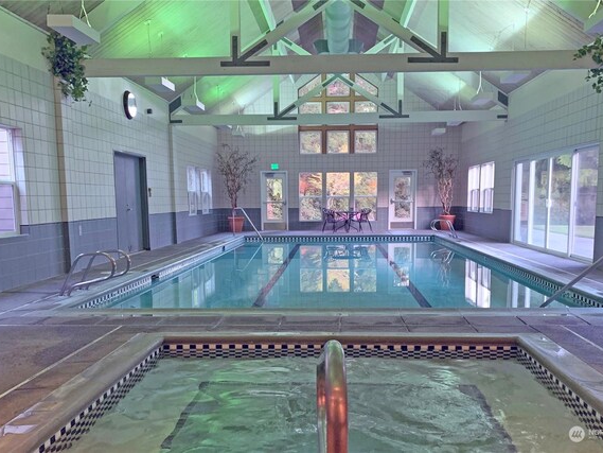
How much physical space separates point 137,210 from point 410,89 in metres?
7.47

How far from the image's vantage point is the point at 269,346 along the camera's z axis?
256 cm

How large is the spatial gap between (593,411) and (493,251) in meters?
4.90

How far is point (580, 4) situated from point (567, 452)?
446 centimetres

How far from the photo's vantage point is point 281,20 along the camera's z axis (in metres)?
7.76

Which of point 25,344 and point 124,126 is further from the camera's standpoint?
point 124,126

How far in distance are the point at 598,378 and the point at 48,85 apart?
5622mm

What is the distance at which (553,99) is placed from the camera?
5.89 meters

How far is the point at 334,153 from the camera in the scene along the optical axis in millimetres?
10775

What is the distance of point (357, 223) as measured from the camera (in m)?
10.9

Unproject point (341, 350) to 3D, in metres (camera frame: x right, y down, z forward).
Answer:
(0.12, 0.37, 1.17)

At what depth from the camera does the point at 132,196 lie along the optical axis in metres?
6.70

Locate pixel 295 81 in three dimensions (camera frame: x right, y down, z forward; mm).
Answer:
(-168, -3911, 10653)

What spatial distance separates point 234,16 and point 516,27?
3855 mm

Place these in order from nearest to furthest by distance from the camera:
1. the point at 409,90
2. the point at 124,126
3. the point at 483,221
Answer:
the point at 124,126, the point at 483,221, the point at 409,90

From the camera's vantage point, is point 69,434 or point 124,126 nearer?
point 69,434

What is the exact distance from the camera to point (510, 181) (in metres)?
7.43

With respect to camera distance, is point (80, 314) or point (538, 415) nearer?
point (538, 415)

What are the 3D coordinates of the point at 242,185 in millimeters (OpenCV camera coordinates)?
(-1611, -1123, 10780)

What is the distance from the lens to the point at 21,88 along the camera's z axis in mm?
4178

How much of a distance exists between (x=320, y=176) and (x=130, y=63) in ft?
22.3

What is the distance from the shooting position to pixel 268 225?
36.5ft

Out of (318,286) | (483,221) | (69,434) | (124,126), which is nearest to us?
(69,434)
